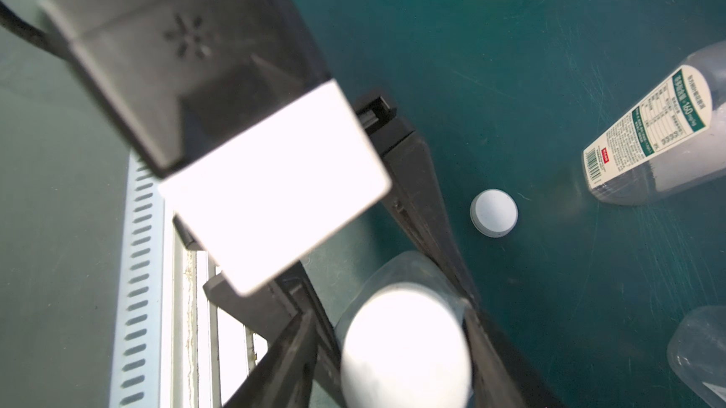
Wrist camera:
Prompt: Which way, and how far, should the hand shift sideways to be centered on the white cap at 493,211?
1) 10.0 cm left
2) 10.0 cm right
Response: 2)

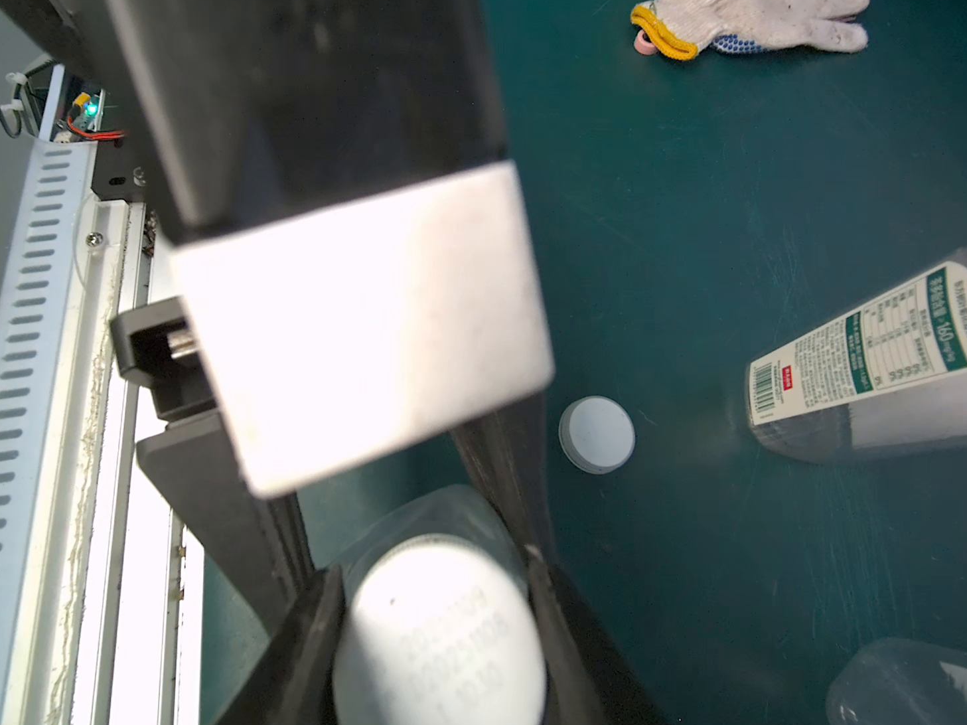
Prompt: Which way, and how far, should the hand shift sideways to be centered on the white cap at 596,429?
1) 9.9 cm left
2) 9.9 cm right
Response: 2)

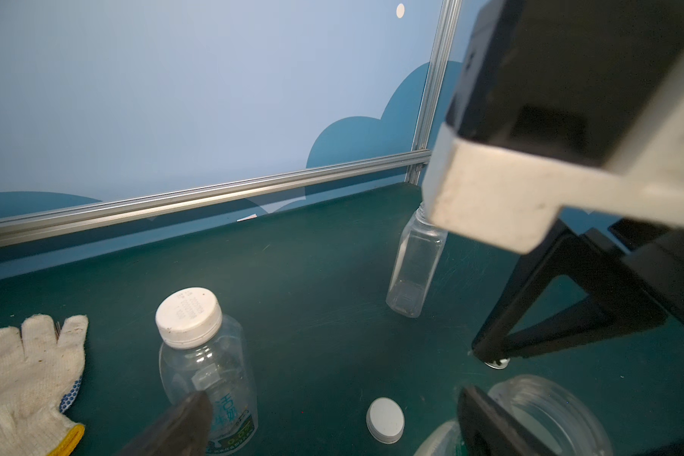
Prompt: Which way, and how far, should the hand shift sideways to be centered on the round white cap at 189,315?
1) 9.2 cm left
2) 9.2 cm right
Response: 1)

